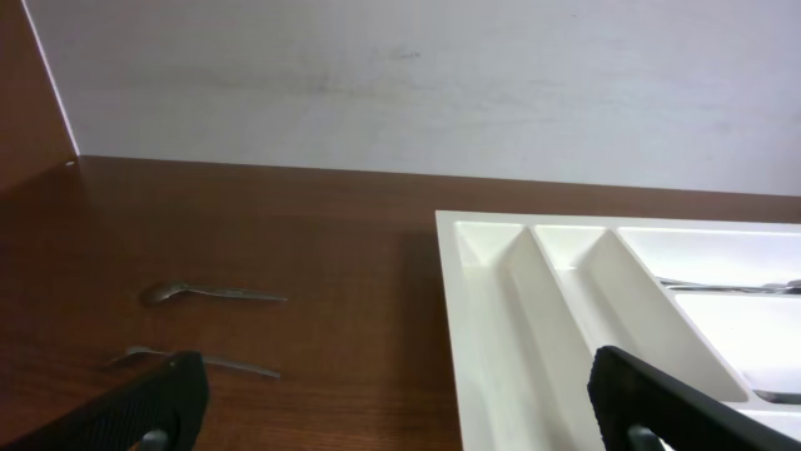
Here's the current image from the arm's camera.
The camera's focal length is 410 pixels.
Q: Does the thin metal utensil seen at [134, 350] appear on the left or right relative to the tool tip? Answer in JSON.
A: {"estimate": "left"}
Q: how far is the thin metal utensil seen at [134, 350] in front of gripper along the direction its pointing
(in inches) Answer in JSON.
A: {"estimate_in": 6.5}
